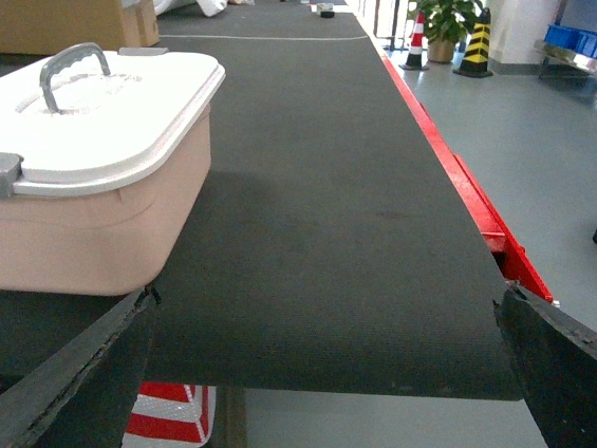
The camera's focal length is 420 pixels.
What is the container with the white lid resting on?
It is resting on the dark, flat work surface.
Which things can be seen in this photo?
In view are a pinkish-tan container with a white lid and grey handle, a dark work surface with a red edge strip, a brown cardboard box, a red-and-white cone, a black-and-yellow cone, a potted plant, something blue at the upper right, a red-and-white striped object below the surface, and two dark gripper fingers.
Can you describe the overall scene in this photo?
A camera looks along a long, dark work surface with a red strip down its right side, and two dark gripper fingers show at the lower corners. A pinkish-tan container with a white lid sits on the left. A grey floor stretches away on the right, with safety cones and a potted plant in the background.
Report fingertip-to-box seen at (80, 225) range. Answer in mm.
293
